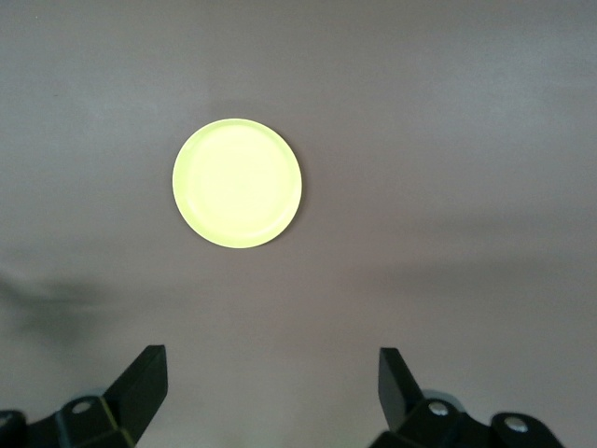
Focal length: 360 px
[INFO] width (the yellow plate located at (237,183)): 186 mm
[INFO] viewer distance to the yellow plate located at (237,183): 525 mm
